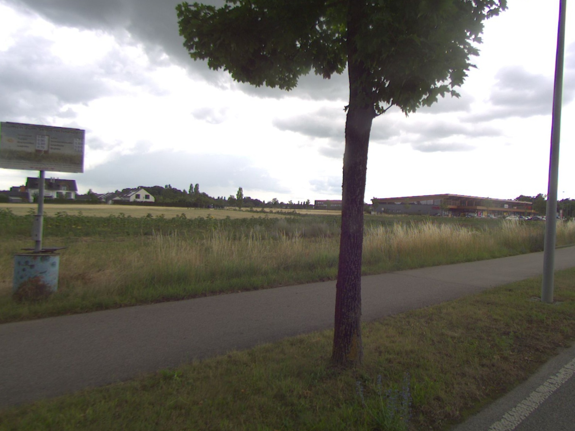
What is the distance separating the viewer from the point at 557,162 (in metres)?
6.16

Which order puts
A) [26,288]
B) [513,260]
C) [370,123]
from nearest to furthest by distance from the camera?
[370,123], [26,288], [513,260]

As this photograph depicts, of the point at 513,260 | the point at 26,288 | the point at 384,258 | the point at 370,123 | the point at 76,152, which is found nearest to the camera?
the point at 370,123

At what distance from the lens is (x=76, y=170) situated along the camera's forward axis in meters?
6.43

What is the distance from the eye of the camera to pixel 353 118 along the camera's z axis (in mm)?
3345

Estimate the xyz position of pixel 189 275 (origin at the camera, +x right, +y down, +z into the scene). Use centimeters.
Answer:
(-184, 109, 728)

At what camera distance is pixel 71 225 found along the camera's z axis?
2183 centimetres

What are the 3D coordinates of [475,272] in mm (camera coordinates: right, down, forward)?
(4846, 1399, 9435)

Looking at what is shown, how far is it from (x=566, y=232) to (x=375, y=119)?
2340cm

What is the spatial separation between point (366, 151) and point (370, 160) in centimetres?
10

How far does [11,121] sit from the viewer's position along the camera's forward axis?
6.16 meters

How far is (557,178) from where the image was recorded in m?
6.20

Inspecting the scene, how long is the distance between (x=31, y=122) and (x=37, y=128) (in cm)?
11

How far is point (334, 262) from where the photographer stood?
9422 mm

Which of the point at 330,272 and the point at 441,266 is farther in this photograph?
the point at 441,266

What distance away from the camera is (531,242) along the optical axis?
16.2m

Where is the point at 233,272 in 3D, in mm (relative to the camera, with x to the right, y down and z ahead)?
(-1096, 1151, 7934)

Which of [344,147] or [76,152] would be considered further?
[76,152]

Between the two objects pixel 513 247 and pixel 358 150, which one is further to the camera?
pixel 513 247

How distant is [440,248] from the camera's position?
12337mm

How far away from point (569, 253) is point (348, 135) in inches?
589

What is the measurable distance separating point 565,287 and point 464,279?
1.90m

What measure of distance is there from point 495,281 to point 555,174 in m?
2.80
